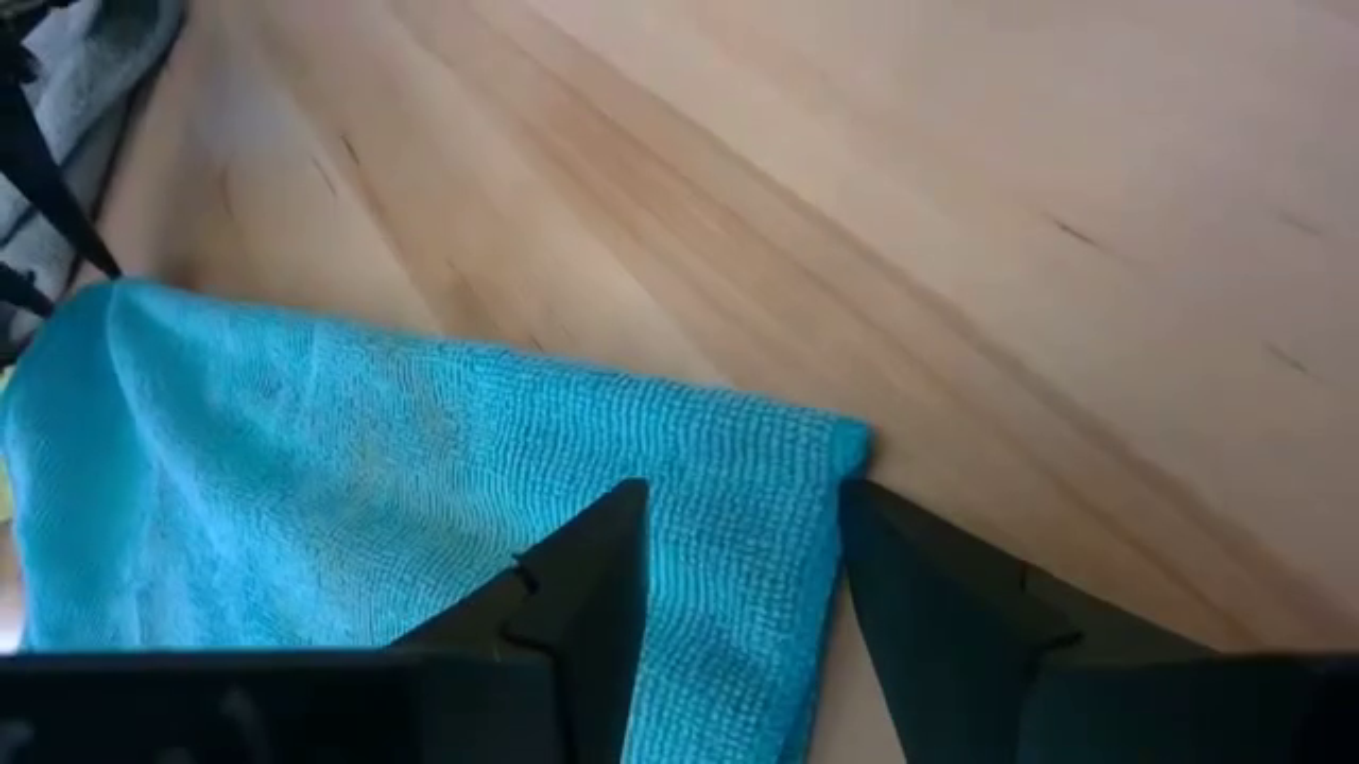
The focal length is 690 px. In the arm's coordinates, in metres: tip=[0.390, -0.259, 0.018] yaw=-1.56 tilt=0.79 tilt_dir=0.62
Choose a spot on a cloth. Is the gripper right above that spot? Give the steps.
Cloth: pixel (100, 41)
Where the gripper would land: (754, 508)
Error right in the picture ≈ -0.266 m
Error up in the picture ≈ 0.196 m
Picture right, in the arm's axes = (cos(yaw), sin(yaw)) = (cos(-1.56), sin(-1.56)) = (0.011, -1.000)
Picture up, in the arm's axes = (-sin(yaw), cos(yaw)) = (1.000, 0.011)
Move = error right × picture right + error up × picture up = -0.266 × (0.011, -1.000) + 0.196 × (1.000, 0.011) = (0.193, 0.268) m
New position = tip + move = (0.390, -0.259) + (0.193, 0.268) = (0.583, 0.009) m
Length of the move = √(0.193² + 0.268²) = 0.330 m
Lined up (within 0.02 m)? 0.330 ≥ 0.02, so no
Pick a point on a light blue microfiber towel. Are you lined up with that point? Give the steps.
Light blue microfiber towel: pixel (289, 470)
Where the gripper would land: (754, 508)
Error right in the picture ≈ -0.131 m
Error up in the picture ≈ 0.016 m
Picture right, in the arm's axes = (cos(yaw), sin(yaw)) = (cos(-1.56), sin(-1.56)) = (0.011, -1.000)
Picture up, in the arm's axes = (-sin(yaw), cos(yaw)) = (1.000, 0.011)
Move = error right × picture right + error up × picture up = -0.131 × (0.011, -1.000) + 0.016 × (1.000, 0.011) = (0.015, 0.131) m
New position = tip + move = (0.390, -0.259) + (0.015, 0.131) = (0.405, -0.128) m
Length of the move = √(0.015² + 0.131²) = 0.132 m
Lined up (within 0.02 m)? 0.132 ≥ 0.02, so no
